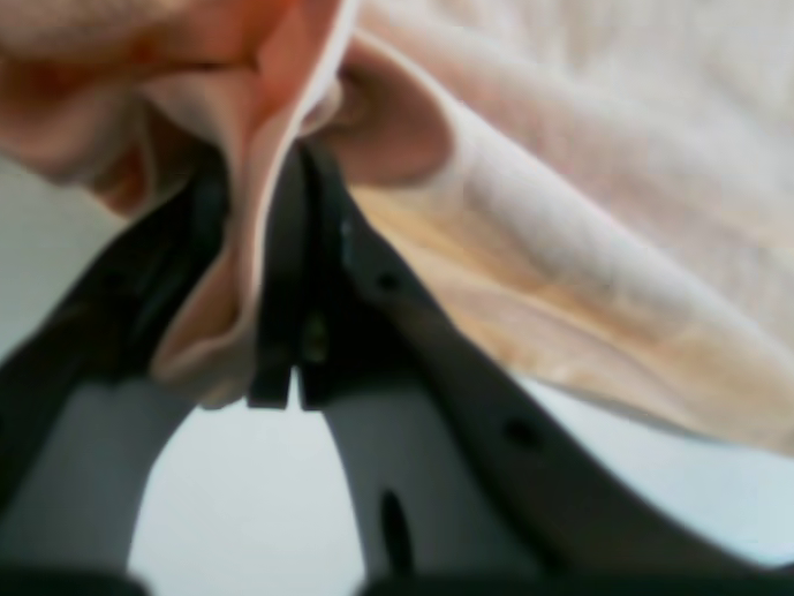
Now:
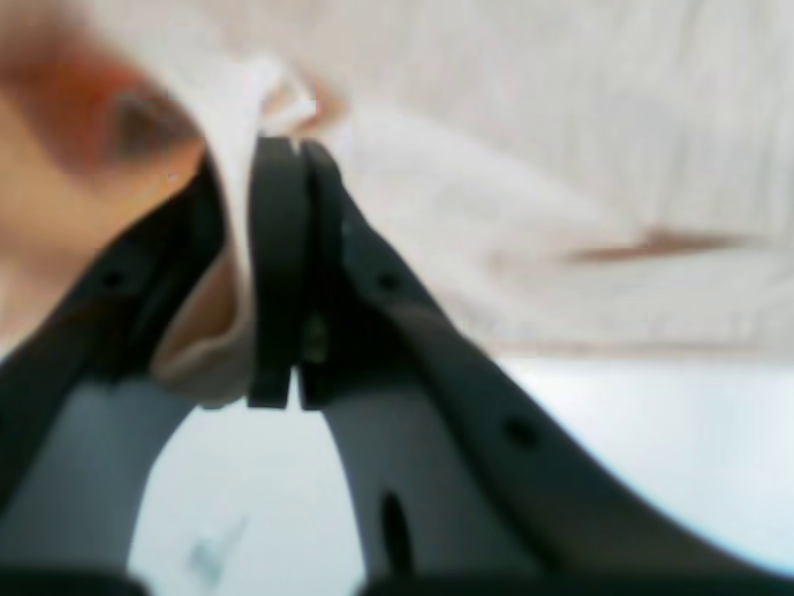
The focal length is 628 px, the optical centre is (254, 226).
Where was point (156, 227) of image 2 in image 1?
on the gripper
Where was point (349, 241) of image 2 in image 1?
on the gripper
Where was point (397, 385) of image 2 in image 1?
on the gripper
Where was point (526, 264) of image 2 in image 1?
out of view
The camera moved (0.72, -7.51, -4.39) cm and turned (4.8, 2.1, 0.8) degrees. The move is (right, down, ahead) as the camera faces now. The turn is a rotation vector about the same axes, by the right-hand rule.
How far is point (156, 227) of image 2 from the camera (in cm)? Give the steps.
In image 1: it moves with the camera, so can't triangulate
Estimated depth ≈ 9.8 cm
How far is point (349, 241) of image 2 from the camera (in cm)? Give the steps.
In image 1: it moves with the camera, so can't triangulate
Estimated depth ≈ 9.4 cm
